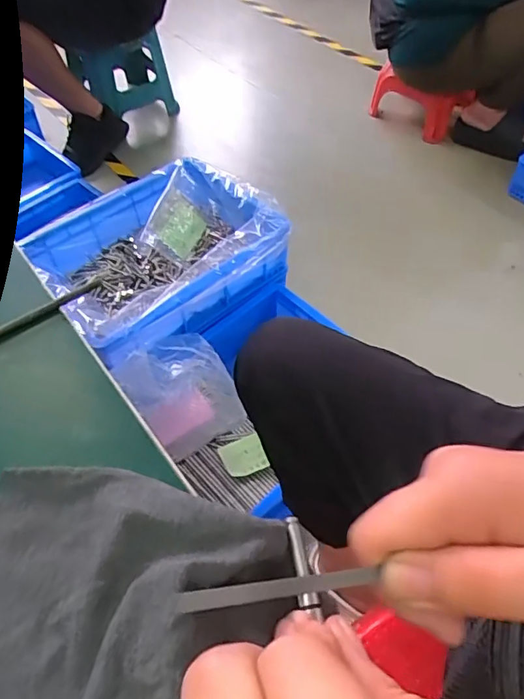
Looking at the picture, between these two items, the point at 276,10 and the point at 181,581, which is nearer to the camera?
the point at 181,581

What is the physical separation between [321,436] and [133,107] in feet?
4.170

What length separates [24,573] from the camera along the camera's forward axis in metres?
0.159

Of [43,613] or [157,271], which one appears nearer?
[43,613]

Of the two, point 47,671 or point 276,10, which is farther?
point 276,10

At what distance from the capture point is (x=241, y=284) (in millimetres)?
866

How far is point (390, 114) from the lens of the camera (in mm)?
1481

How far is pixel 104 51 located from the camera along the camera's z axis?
4.145ft

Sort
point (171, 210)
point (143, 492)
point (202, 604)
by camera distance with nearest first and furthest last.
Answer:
point (202, 604) → point (143, 492) → point (171, 210)

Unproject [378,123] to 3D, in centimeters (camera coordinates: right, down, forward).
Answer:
(32.2, -62.5, 138.9)

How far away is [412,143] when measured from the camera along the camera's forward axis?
1.413 metres

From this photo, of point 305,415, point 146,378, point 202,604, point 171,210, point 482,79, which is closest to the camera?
point 202,604

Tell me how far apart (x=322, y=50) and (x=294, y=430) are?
5.015 ft

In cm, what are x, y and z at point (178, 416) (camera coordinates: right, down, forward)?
(-12.3, 10.0, 74.5)

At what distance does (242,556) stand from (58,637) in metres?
0.058

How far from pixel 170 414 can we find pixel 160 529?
585 mm

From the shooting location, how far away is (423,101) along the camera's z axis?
54.05 inches

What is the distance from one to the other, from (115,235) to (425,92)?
0.948 meters

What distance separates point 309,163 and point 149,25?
51.2 centimetres

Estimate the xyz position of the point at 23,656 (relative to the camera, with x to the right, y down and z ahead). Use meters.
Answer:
(-0.069, 0.088, 0.145)

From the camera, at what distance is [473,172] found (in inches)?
53.55

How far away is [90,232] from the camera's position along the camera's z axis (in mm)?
884

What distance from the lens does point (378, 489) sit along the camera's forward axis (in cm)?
42.3
